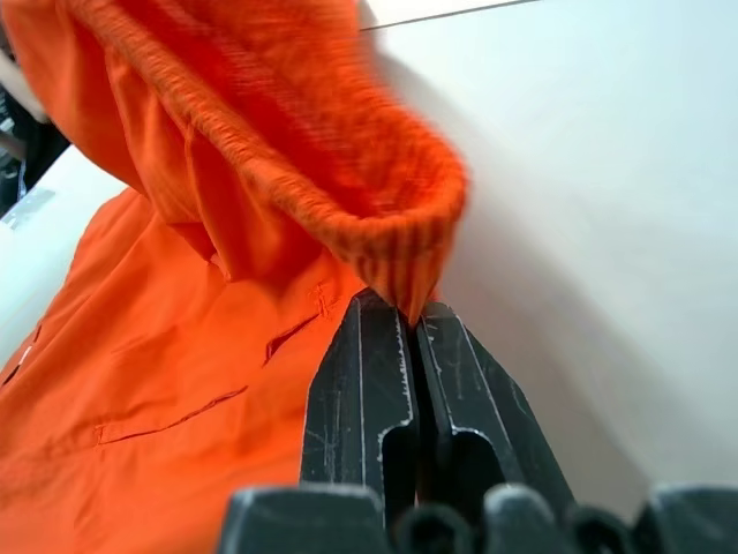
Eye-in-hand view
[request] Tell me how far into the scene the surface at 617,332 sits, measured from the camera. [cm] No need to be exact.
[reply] 12
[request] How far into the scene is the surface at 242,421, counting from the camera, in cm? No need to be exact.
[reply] 16
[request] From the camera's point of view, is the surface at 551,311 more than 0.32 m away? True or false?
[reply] false
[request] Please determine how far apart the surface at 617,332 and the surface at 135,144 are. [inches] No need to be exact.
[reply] 7
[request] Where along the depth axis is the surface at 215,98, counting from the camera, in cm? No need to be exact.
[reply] 9
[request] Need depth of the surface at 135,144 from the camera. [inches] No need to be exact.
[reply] 7
